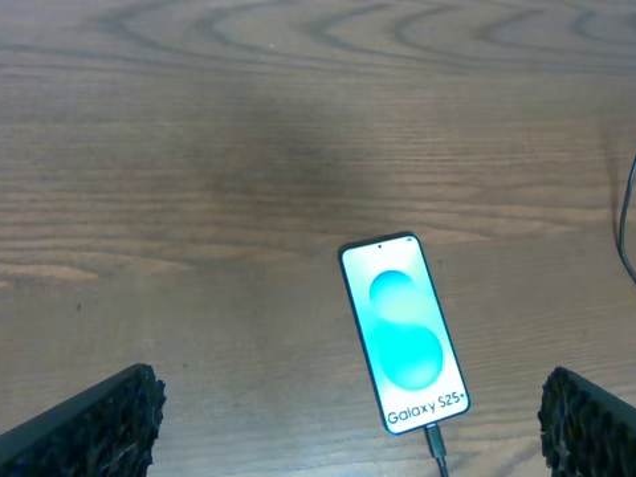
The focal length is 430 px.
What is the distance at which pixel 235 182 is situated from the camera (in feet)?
1.294

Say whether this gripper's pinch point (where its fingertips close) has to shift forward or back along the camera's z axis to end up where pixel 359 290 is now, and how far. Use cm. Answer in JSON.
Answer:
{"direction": "forward", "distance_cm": 27.4}

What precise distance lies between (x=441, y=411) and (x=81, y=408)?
324mm

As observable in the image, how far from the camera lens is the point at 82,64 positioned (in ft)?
1.360

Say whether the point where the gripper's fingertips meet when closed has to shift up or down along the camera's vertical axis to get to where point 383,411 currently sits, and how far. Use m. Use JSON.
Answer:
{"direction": "down", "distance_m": 0.105}

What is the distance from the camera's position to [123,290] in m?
0.355

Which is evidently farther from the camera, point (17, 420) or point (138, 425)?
point (17, 420)

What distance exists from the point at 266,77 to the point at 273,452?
339 mm

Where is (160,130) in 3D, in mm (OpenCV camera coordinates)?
(-141, -98, 402)

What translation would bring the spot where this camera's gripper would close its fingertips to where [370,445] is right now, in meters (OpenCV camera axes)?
(0.034, 0.130, 0.242)

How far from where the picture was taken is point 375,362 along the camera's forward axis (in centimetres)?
35.2

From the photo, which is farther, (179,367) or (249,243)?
(249,243)

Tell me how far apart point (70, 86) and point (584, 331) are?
20.70 inches

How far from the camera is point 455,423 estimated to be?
0.348m

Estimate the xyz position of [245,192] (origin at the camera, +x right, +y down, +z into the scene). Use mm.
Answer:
(-63, -41, 392)

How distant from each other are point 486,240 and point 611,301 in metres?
0.139

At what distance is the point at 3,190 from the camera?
0.370 m

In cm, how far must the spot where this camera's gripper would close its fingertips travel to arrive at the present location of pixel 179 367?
27.9

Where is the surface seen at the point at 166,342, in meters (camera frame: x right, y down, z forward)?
(-0.117, 0.081, 0.346)

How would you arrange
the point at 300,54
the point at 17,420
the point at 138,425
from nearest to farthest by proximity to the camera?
the point at 138,425 → the point at 17,420 → the point at 300,54

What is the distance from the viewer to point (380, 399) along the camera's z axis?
34.4 centimetres

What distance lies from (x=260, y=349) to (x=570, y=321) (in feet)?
0.941

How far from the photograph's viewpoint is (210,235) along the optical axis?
1.235 feet

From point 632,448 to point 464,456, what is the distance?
12.72 inches

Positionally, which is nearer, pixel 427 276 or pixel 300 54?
pixel 427 276

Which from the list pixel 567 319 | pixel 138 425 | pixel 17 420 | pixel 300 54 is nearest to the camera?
pixel 138 425

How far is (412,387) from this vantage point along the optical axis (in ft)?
1.139
